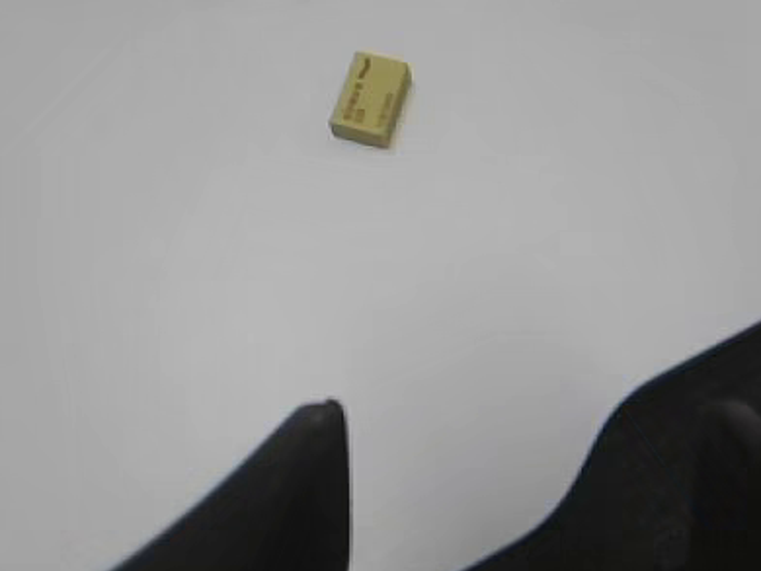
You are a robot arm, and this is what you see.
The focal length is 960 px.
- How far away from the fingertips is the small yellow eraser @ (377,82)?
- About 25.1cm straight-line.
